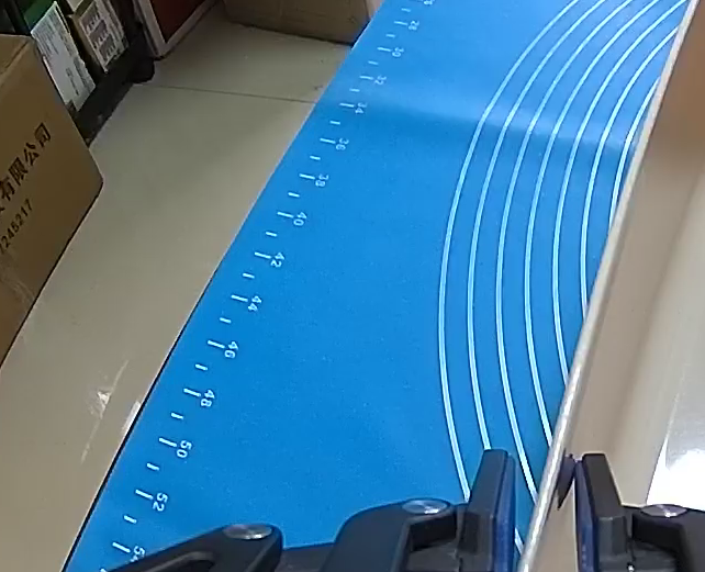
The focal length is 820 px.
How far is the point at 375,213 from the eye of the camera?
299 millimetres

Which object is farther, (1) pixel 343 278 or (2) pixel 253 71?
(2) pixel 253 71

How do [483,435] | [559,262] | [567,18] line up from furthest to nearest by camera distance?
[567,18]
[559,262]
[483,435]

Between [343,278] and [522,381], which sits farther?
[343,278]

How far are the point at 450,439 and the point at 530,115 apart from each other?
0.456 feet

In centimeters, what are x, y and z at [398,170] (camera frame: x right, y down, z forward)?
(1.7, -4.3, 30.8)

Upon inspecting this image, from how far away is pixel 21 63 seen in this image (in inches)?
30.49

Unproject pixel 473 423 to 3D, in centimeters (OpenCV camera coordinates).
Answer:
(3.6, 4.2, 24.7)

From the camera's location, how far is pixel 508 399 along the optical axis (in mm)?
249

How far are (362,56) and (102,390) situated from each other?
560 mm

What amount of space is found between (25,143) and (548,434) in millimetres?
725

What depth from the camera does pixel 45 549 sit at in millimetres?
717

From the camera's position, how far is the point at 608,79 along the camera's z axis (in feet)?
1.047

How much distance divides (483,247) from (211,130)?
0.753 metres

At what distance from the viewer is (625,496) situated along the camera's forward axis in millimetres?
218

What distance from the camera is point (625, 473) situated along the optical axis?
0.723 feet

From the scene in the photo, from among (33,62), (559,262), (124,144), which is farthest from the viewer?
(124,144)

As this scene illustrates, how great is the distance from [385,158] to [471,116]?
1.53 inches

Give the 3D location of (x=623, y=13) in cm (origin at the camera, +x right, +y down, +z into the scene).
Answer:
(11.8, -12.4, 34.2)

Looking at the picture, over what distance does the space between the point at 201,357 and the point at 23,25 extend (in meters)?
0.706

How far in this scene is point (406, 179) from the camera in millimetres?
306

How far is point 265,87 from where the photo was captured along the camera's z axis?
3.303 feet
